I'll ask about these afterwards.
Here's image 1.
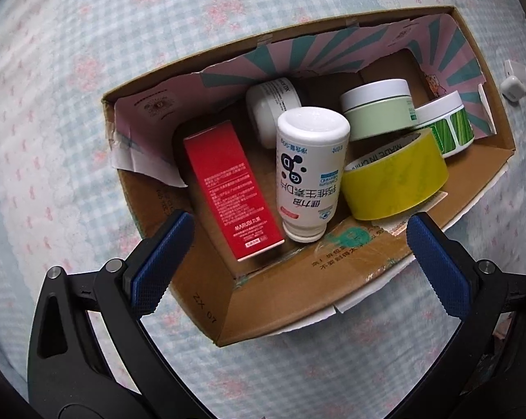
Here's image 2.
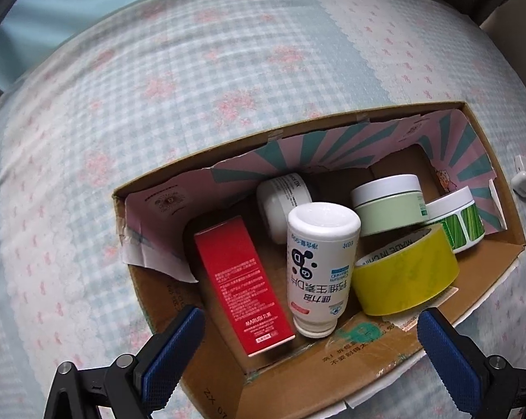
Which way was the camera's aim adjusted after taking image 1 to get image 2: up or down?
up
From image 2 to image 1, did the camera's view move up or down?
down
